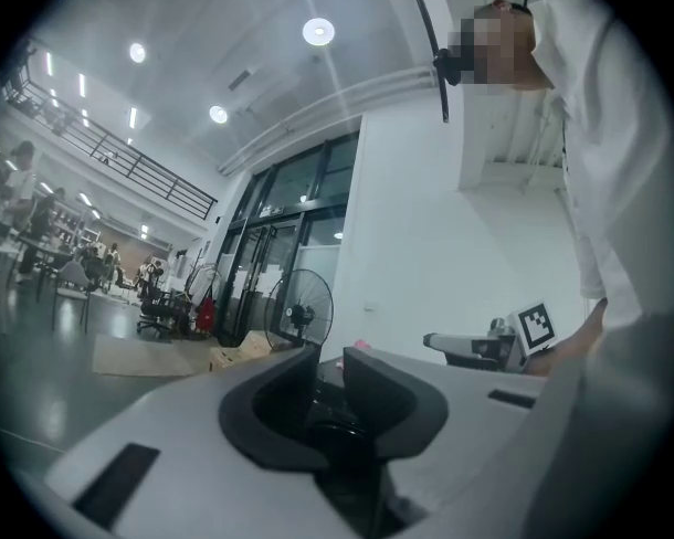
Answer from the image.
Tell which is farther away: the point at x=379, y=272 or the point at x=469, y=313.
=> the point at x=379, y=272
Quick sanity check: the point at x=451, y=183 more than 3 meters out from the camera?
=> no
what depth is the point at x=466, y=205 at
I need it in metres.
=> about 1.28 meters
